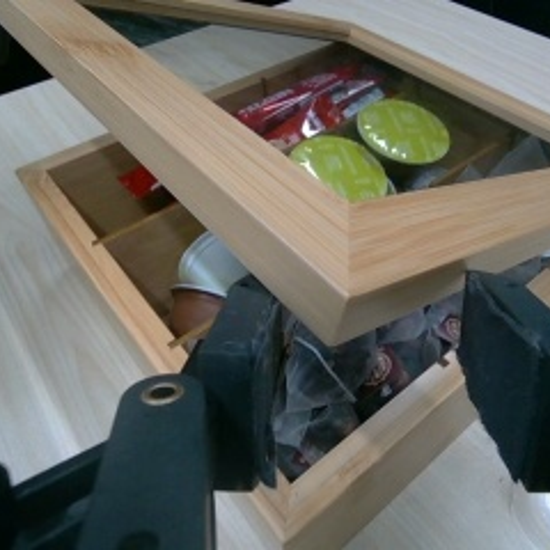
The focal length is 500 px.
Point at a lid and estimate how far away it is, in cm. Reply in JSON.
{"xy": [402, 131], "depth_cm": 27.3}
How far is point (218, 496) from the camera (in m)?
0.218
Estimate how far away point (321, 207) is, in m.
0.107
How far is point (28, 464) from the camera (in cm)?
22.9
